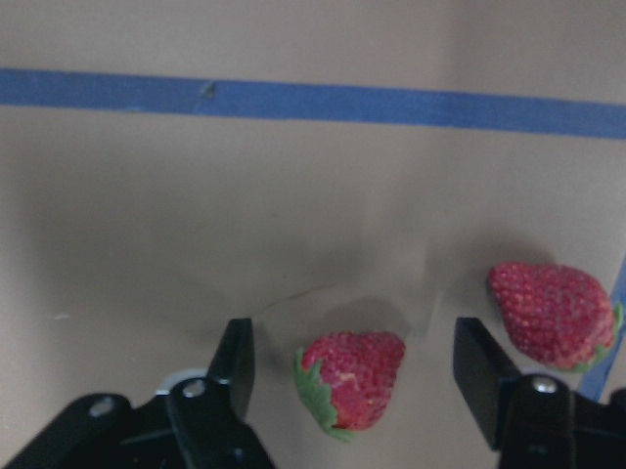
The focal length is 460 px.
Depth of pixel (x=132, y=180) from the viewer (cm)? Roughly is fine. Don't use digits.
thirteen centimetres
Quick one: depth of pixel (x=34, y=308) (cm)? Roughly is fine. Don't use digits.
fifteen centimetres
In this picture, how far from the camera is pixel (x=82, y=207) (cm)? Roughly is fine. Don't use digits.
fourteen centimetres
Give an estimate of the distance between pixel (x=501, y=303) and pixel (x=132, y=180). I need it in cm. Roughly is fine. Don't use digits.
twelve centimetres
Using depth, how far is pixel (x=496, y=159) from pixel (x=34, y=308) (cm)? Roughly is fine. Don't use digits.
fifteen centimetres
